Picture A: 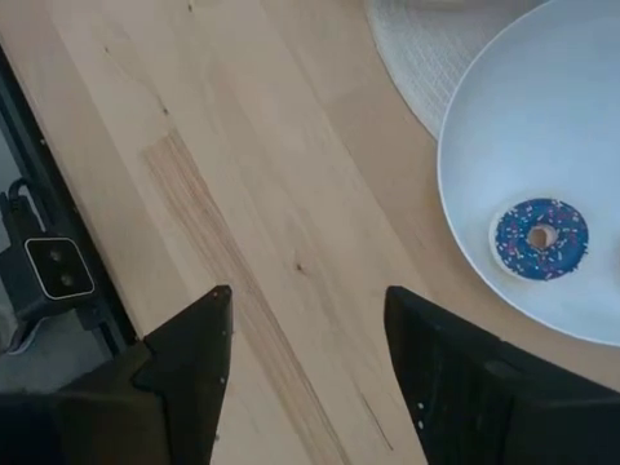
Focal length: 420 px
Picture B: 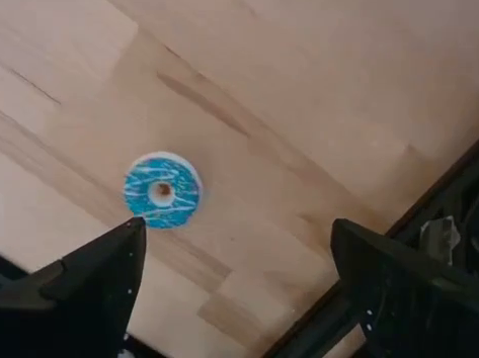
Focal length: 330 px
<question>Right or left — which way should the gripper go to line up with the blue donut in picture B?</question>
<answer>Left.</answer>
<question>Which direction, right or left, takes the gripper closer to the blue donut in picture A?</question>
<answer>Right.</answer>
